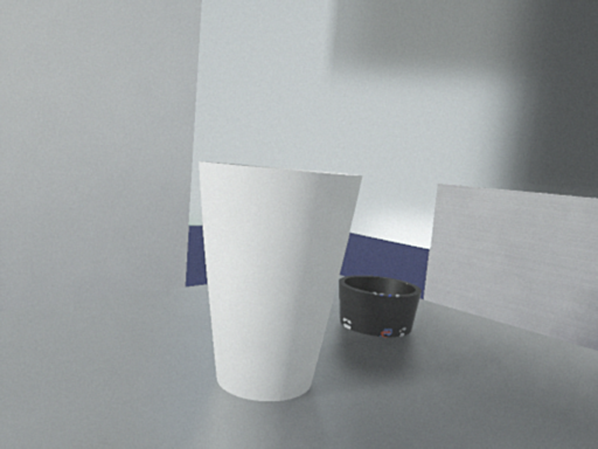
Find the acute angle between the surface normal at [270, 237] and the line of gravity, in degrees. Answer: 82
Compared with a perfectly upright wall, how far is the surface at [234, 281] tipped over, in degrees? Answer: 8
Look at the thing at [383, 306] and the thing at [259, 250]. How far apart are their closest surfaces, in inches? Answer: 3.0
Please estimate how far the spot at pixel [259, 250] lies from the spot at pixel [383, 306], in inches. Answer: 6.2
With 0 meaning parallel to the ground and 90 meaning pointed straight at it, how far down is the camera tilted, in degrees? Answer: 7
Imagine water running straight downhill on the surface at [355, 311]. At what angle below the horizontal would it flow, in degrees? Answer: 83
